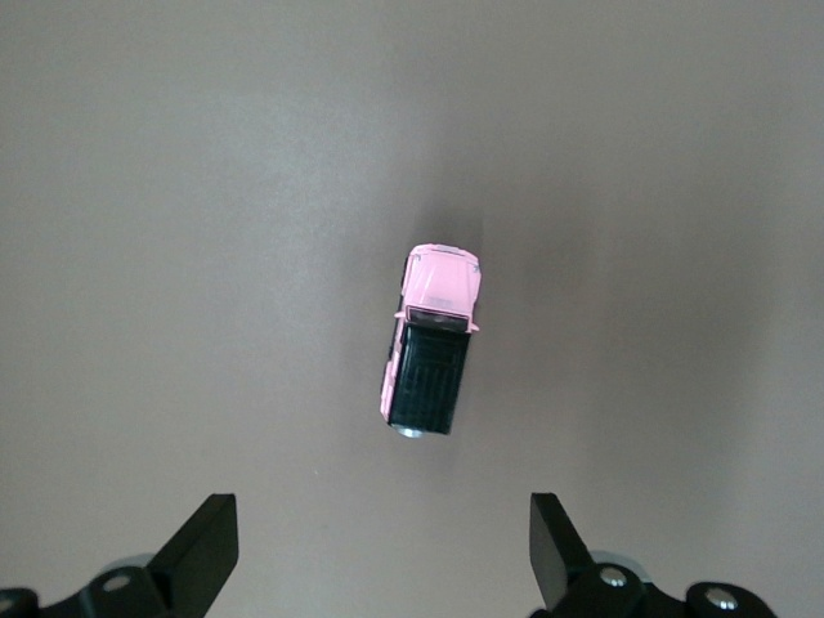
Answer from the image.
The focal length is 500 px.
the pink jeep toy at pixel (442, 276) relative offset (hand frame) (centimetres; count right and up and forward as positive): (2.7, 7.3, 17.2)
